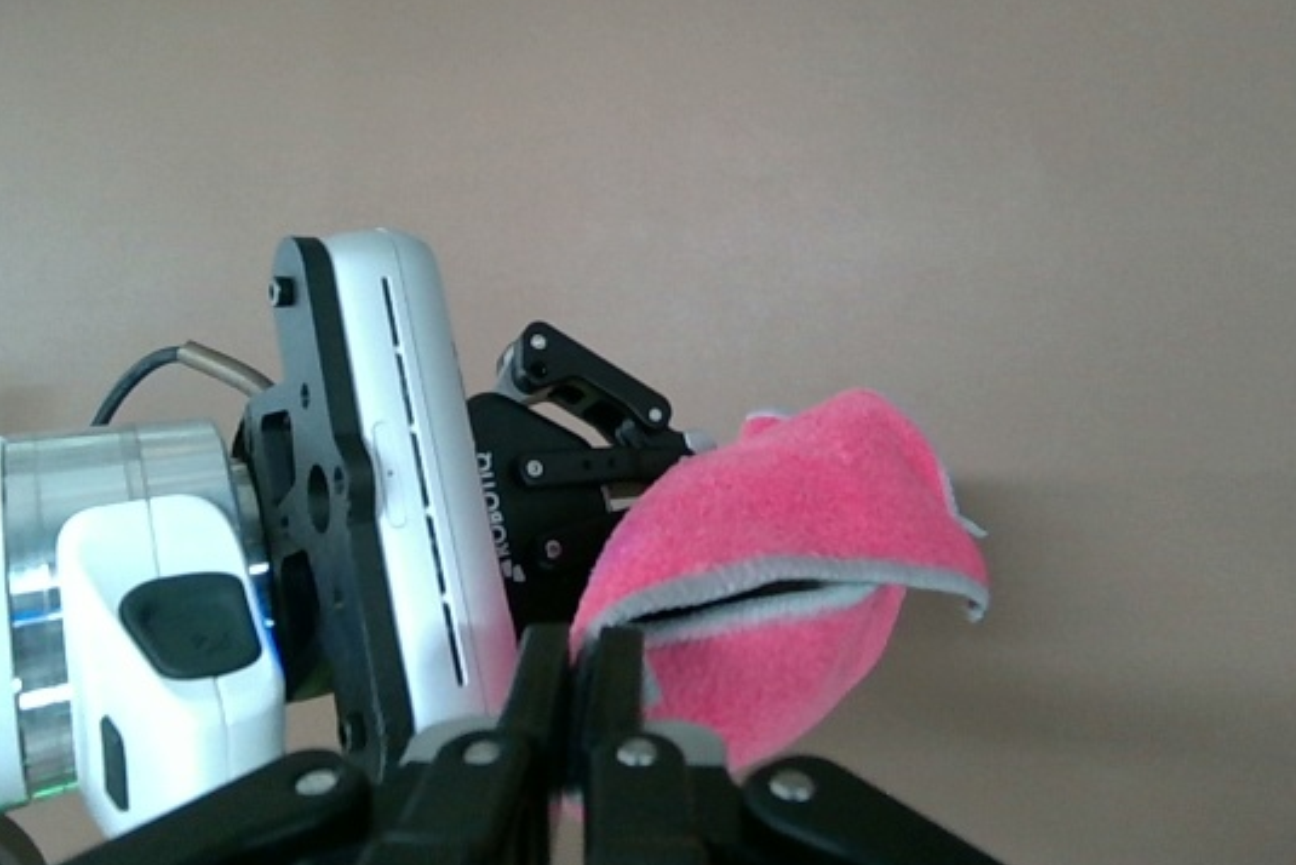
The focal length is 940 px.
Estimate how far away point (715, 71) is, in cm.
57.1
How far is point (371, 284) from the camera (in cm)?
20.9
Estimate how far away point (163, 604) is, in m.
0.19
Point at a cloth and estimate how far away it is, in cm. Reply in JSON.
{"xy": [803, 568], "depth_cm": 17.4}
